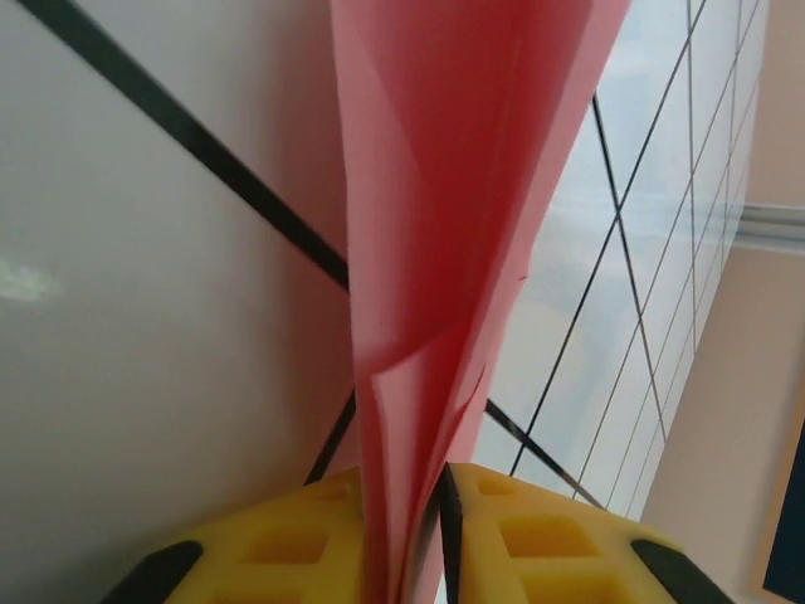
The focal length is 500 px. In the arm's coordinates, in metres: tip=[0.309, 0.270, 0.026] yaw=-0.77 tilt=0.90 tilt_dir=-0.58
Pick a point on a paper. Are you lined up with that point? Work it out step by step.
Paper: at (466, 189)
Going straight down, the gripper lands at: (413, 490)
Gap right in the image ≈ 0.020 m
Gap up in the image ≈ 0.054 m
Image right, in the arm's axes = (cos(yaw), sin(yaw)) = (cos(-0.77), sin(-0.77)) = (0.718, -0.696)
Image up, in the arm's axes = (-sin(yaw), cos(yaw)) = (0.696, 0.718)
Move = gap right × image right + gap up × image up = 0.020 × (0.718, -0.696) + 0.054 × (0.696, 0.718) = (0.052, 0.025) m
Target = tip + move = (0.309, 0.270) + (0.052, 0.025) = (0.361, 0.295) m
Length of the move = √(0.052² + 0.025²) = 0.058 m
Lined up (within 0.02 m)? 0.058 ≥ 0.02, so no
